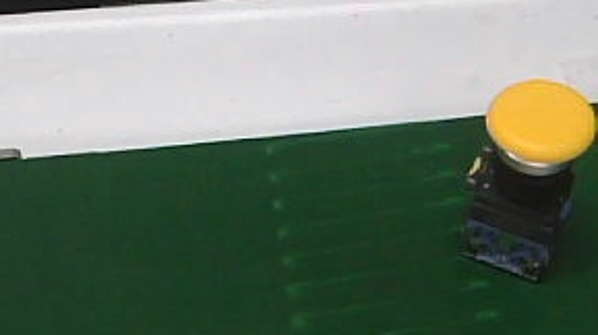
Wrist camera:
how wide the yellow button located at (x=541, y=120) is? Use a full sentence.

To grasp the yellow button located at (x=541, y=120), the gripper must open about 3.8 cm.

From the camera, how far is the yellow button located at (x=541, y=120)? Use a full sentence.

Seen from the camera, the yellow button located at (x=541, y=120) lies at a depth of 35.5 cm.

